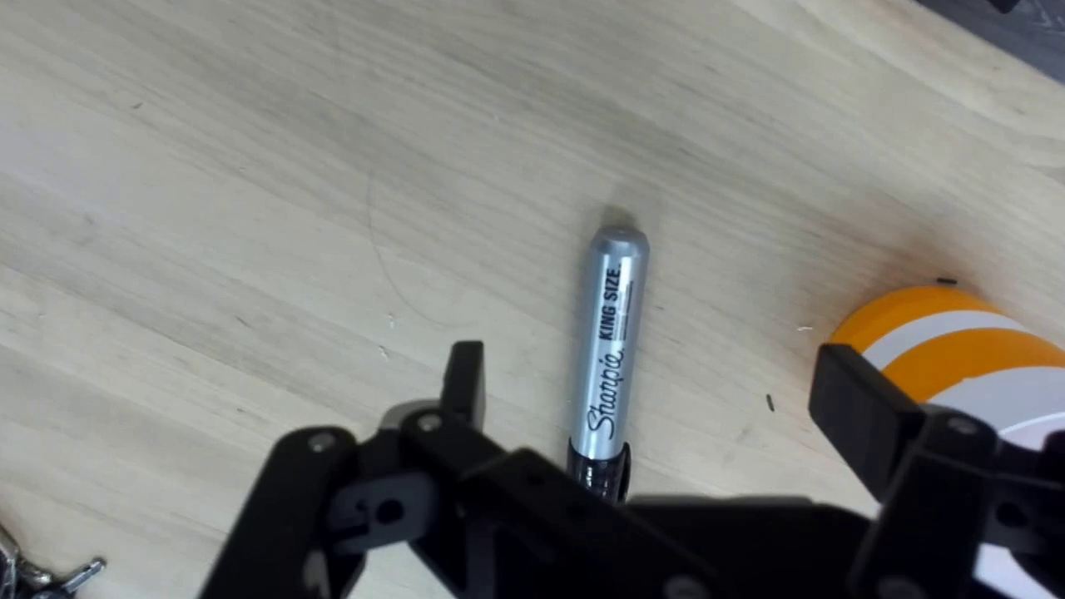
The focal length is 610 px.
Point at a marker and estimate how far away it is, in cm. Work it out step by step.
Location: (614, 341)
Edges: (577, 360), (633, 365)
Apparent size = sqrt((633 - 577)**2 + (365 - 360)**2) = 56 px
Real size ~ 2.1 cm
Depth = focal length * real size / apparent size = 610 * 2.1 / 56 = 22.9 cm
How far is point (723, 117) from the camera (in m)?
0.203
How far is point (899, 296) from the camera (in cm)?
21.5
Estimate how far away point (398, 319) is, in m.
0.248
